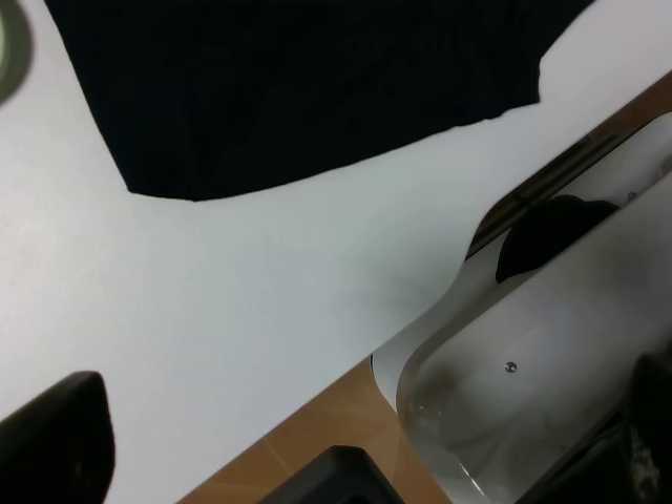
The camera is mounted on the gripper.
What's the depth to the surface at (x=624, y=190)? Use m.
0.519 m

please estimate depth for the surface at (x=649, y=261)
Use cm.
42.0 cm

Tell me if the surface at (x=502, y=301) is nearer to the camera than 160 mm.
no

